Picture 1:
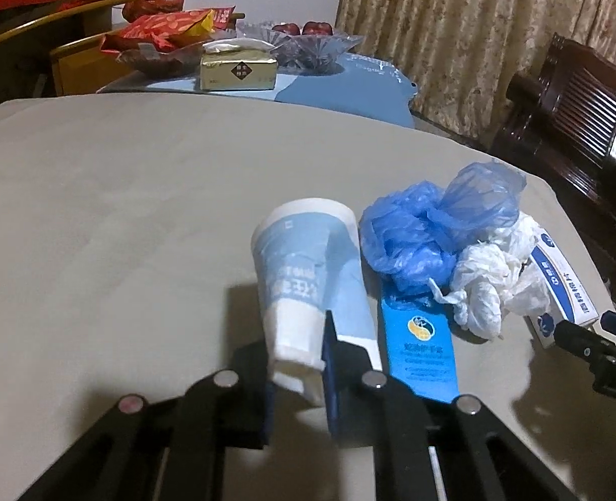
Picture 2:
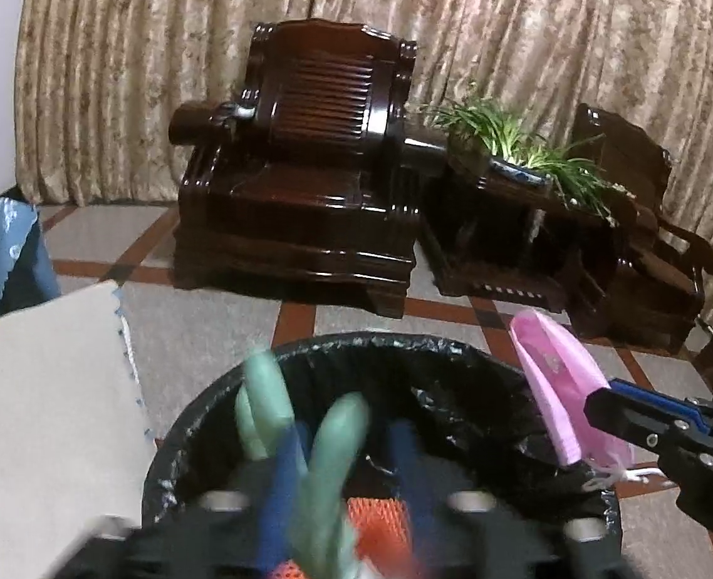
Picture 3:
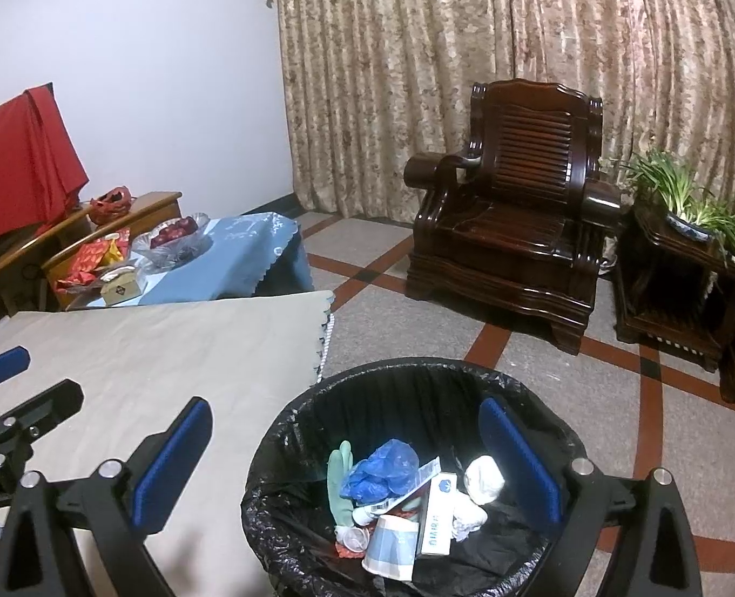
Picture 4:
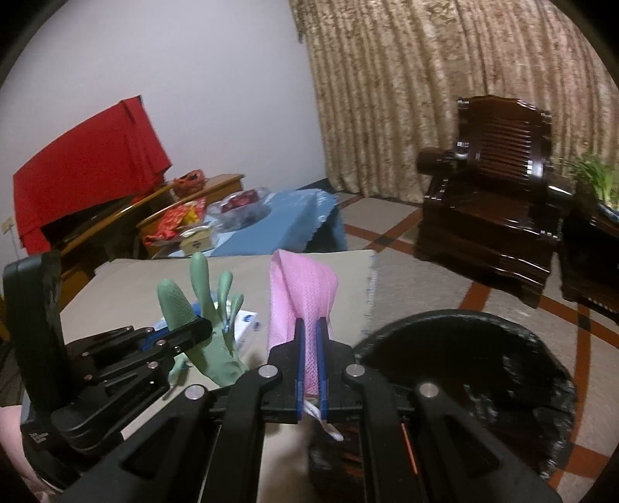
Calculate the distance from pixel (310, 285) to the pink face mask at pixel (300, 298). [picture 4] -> Pixel (310, 285) and the pink face mask at pixel (300, 298) are 0.011 metres apart.
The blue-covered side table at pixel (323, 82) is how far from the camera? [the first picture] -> The camera is separated from the blue-covered side table at pixel (323, 82) by 0.515 metres.
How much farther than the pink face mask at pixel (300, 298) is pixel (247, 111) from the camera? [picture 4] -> How much farther pixel (247, 111) is than the pink face mask at pixel (300, 298) from the camera: 1.649 metres.
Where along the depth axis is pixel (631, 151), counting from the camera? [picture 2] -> The camera sees pixel (631, 151) at a depth of 1.606 metres.
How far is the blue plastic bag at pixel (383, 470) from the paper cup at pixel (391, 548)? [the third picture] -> Taking depth into account, the blue plastic bag at pixel (383, 470) and the paper cup at pixel (391, 548) are 0.102 metres apart.
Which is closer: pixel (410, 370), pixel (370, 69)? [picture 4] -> Between pixel (410, 370) and pixel (370, 69), the lens is nearest to pixel (410, 370).
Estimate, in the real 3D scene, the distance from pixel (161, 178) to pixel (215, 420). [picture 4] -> The segment joining pixel (161, 178) and pixel (215, 420) has a length of 1.646 metres.
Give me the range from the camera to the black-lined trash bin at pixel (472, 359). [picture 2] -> The range from the camera to the black-lined trash bin at pixel (472, 359) is 0.344 metres.
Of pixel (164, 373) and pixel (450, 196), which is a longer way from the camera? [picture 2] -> Between pixel (164, 373) and pixel (450, 196), the more distant from the lens is pixel (450, 196).
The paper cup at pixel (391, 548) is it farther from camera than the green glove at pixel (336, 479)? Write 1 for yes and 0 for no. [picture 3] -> 0
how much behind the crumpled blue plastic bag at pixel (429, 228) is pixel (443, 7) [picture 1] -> The depth of pixel (443, 7) exceeds that of the crumpled blue plastic bag at pixel (429, 228) by 1.246 metres.
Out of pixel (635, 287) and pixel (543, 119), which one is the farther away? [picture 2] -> Seen from the camera, of pixel (635, 287) and pixel (543, 119) the further one is pixel (543, 119).
